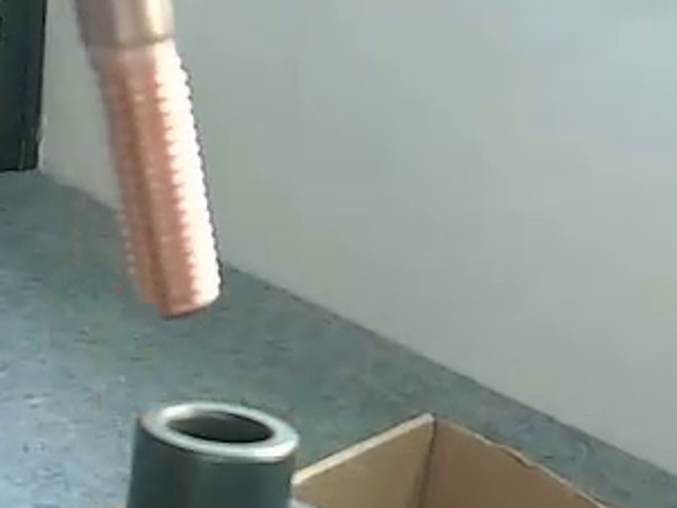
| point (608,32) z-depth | 48.5 cm. |
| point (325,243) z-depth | 61.2 cm. |
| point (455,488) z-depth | 39.0 cm. |
